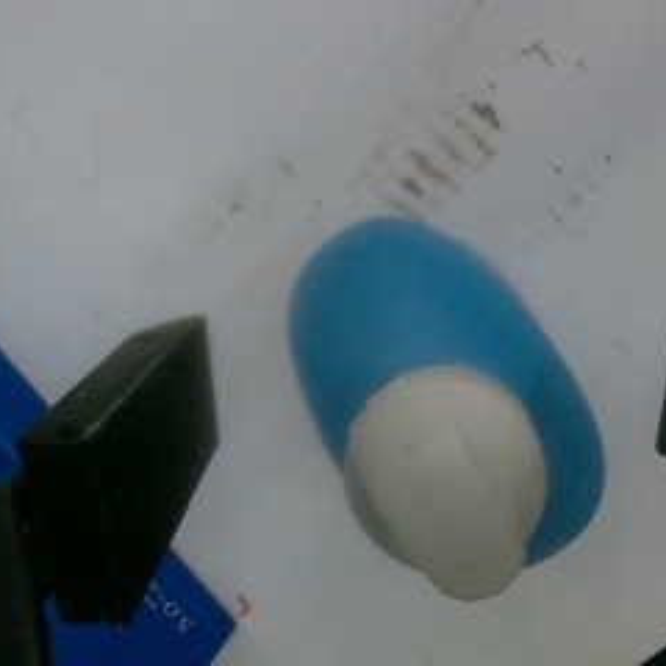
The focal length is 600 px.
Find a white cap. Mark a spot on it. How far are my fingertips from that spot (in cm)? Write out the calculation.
Where the fingertips would meet: pixel (429, 373), depth: about 11.4 cm
White cap: pixel (445, 459), depth: about 8.9 cm
Ahead = object depth - fingertip depth = 8.9 - 11.4 = -2.5 cm
Right of the fingertips: about 0.0 cm
Down from the fingertips: about 1.1 cm
Straight-line distance = sqrt(ahead^2 + right^2 + down^2) = sqrt((-2.5)^2 + 0.0^2 + 1.1^2) = 2.7 cm
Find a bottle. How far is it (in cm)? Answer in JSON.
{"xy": [445, 398], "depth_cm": 9.5}
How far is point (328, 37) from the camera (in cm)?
27.4
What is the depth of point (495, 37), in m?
0.261
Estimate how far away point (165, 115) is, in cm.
29.2
